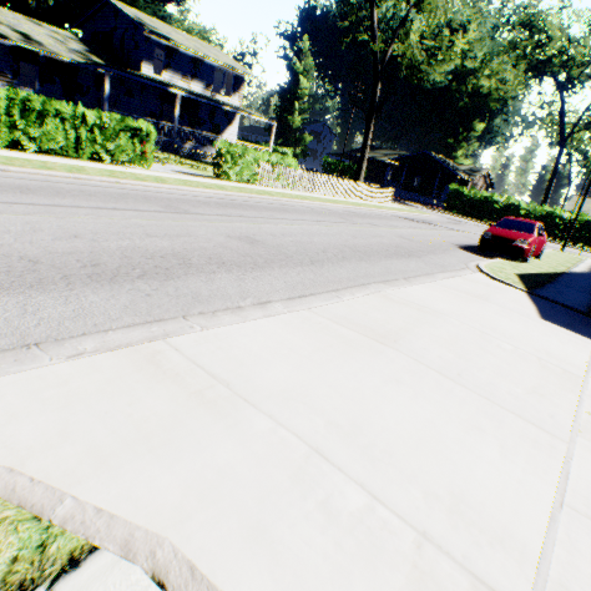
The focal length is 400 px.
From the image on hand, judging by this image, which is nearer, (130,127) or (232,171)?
(130,127)

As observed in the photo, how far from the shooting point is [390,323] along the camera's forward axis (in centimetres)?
543

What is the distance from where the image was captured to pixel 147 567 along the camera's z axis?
1.77 metres

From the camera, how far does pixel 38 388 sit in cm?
284

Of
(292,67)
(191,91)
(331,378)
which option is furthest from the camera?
(292,67)

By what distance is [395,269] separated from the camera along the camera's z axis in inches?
355

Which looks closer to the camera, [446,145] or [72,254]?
[72,254]

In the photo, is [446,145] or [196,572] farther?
[446,145]

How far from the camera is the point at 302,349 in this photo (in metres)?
4.18

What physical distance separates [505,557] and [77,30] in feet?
157

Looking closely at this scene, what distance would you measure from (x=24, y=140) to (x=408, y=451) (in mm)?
14981

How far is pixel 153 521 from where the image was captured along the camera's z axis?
2.03m

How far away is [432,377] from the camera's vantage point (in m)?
4.15

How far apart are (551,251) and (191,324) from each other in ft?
86.5

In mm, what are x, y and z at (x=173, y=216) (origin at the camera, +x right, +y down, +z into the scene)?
(-2762, -1823, 9391)

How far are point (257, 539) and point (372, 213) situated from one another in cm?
2090

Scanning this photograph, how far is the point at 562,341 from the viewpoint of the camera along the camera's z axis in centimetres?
654

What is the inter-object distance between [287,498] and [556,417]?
3220 mm

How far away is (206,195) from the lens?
554 inches

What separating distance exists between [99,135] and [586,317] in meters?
16.0

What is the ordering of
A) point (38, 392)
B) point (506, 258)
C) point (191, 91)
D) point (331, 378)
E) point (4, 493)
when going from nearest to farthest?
point (4, 493)
point (38, 392)
point (331, 378)
point (506, 258)
point (191, 91)

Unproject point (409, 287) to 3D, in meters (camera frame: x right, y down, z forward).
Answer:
(2.26, -0.16, 7.71)

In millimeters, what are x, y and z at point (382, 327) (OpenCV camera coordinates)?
(1163, 421, 5226)
